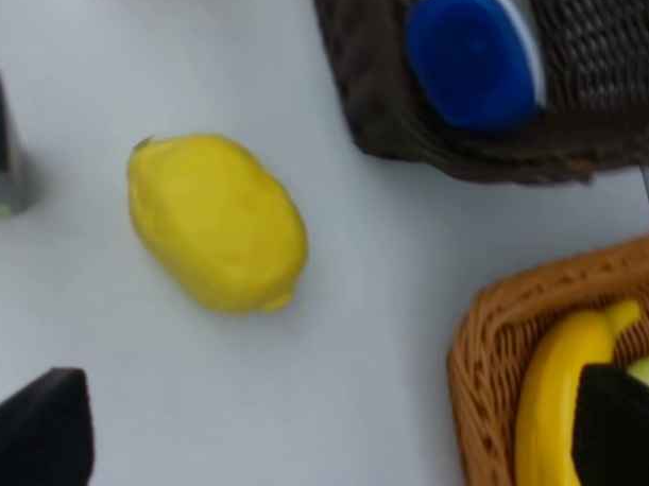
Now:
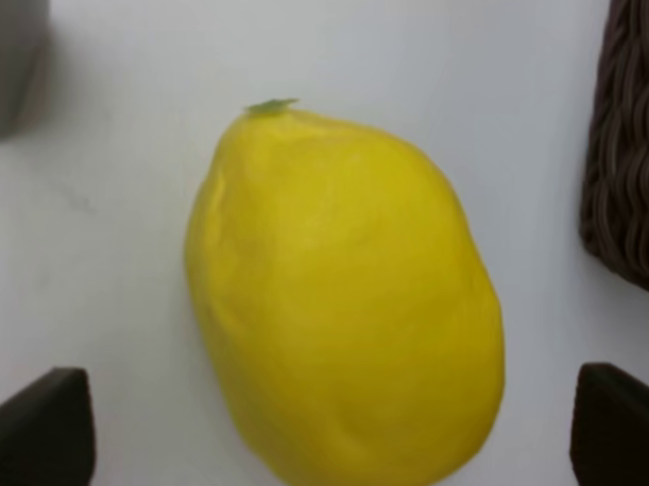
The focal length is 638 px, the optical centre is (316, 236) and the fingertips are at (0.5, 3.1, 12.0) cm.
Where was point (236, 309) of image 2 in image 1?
[161, 232]
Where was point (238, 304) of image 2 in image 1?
[161, 230]
